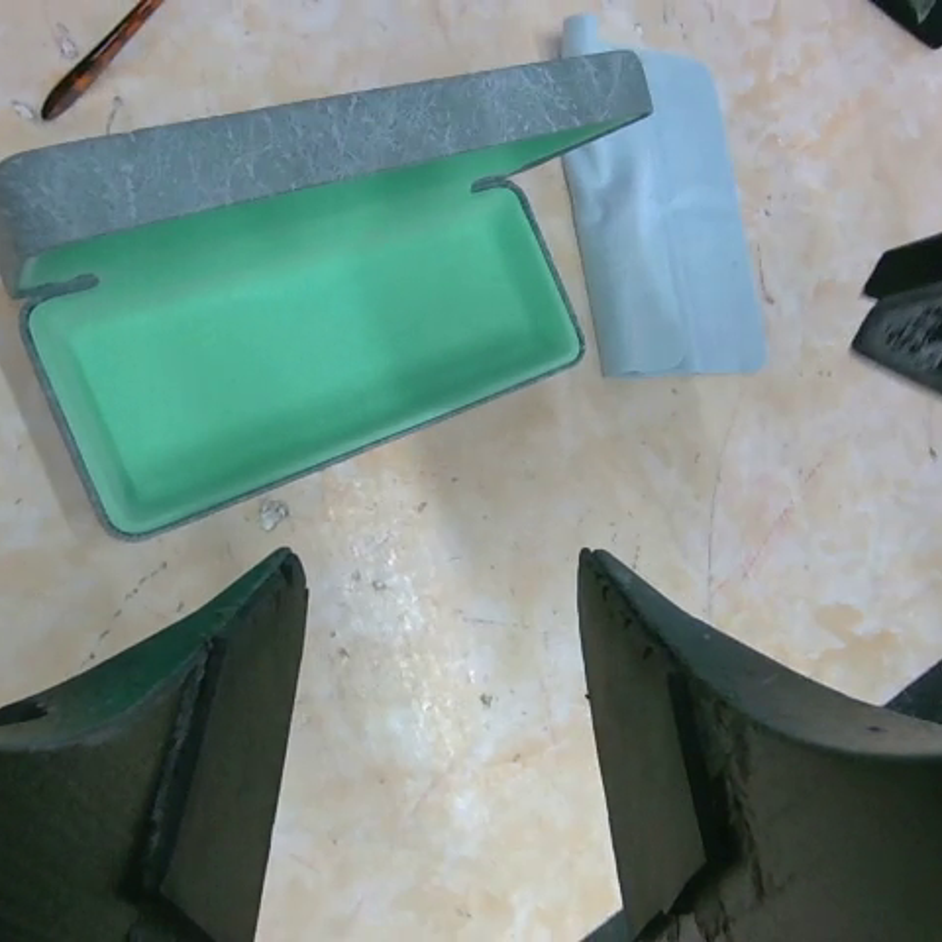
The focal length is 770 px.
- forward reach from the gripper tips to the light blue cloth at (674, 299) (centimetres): 17
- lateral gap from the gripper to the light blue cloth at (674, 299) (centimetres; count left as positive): -9
